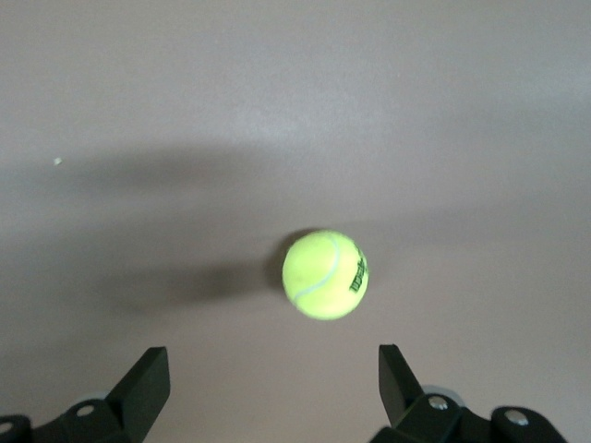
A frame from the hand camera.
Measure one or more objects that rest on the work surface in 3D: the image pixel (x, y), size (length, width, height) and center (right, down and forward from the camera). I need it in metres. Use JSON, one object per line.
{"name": "yellow tennis ball", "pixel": [325, 274], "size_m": [0.063, 0.060, 0.060], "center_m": [0.020, 0.038, 0.286]}

